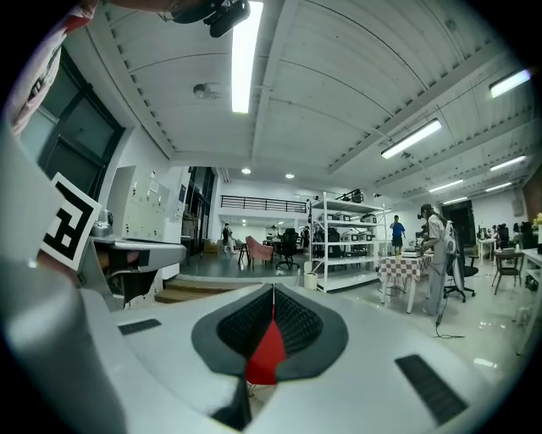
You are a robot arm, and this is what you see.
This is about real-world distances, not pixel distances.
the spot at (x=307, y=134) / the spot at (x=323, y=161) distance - 98.3 cm.
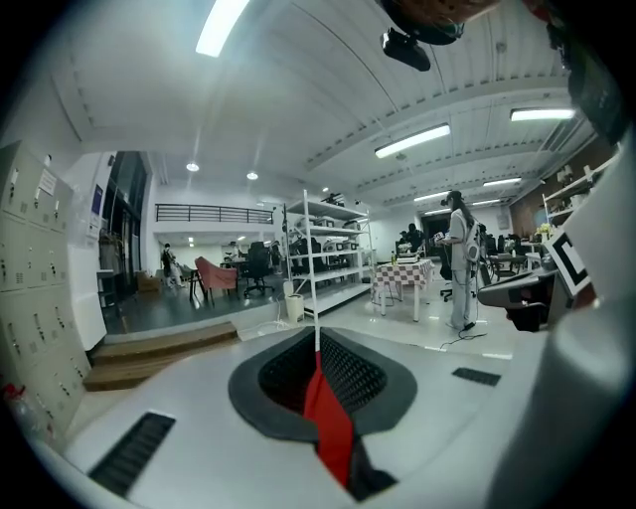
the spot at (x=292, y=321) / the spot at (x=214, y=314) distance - 115.6 cm.
